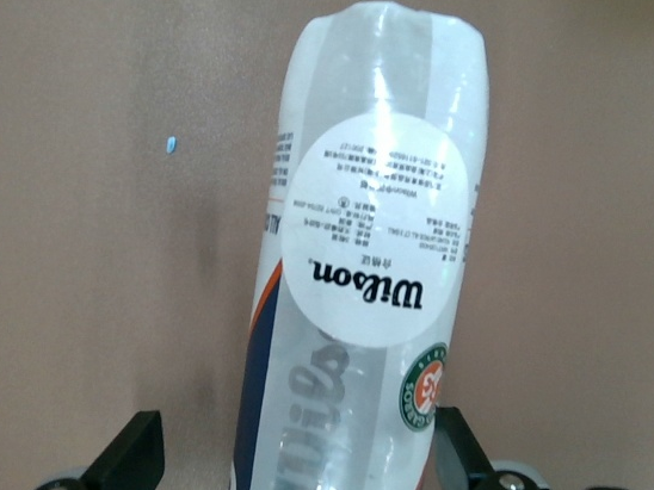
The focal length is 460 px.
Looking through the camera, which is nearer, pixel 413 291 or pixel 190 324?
pixel 413 291

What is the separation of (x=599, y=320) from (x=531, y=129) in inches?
3.99

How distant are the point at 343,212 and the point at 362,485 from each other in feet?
0.279

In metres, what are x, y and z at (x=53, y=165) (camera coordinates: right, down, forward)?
(-0.114, -0.033, 0.193)

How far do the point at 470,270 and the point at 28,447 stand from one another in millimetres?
215

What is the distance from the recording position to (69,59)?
0.621 feet

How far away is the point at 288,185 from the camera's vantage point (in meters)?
0.148

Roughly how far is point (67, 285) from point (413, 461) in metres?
0.157

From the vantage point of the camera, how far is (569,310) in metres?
0.226

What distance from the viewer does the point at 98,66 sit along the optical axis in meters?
0.191

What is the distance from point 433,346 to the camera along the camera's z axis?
0.147 meters

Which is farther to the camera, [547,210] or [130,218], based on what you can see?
[547,210]

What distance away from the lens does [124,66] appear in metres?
0.192

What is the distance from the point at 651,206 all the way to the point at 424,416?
16.7cm

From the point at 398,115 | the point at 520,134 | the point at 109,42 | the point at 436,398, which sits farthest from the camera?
the point at 520,134

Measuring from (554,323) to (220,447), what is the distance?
171 mm

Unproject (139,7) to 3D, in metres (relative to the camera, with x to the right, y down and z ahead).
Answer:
(-0.078, -0.098, 0.191)

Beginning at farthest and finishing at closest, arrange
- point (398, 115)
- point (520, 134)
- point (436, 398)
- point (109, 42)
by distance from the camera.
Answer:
point (520, 134) > point (109, 42) > point (436, 398) > point (398, 115)

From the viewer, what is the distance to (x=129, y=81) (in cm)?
19.3

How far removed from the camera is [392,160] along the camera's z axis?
13.5 cm

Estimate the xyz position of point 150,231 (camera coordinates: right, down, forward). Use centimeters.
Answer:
(-7.6, -0.6, 20.0)

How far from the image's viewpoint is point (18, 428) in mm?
201
